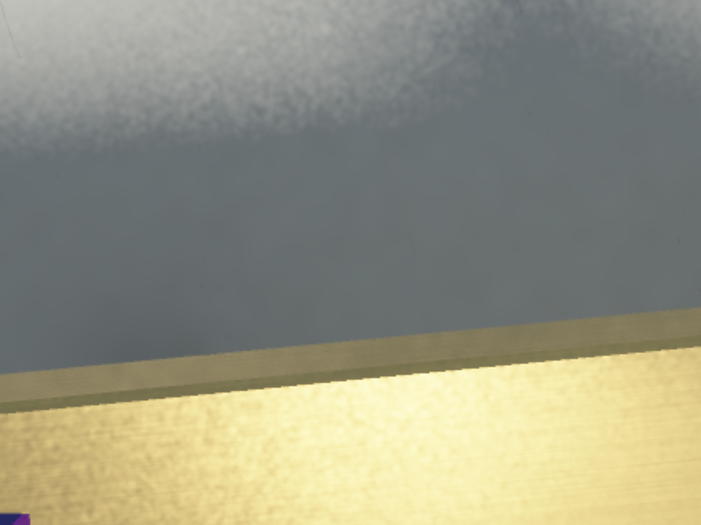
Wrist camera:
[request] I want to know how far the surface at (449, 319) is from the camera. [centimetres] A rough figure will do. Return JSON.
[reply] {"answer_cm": 83}
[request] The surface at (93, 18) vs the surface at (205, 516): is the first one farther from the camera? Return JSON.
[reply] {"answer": true}
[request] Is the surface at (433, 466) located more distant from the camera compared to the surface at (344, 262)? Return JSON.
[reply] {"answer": false}
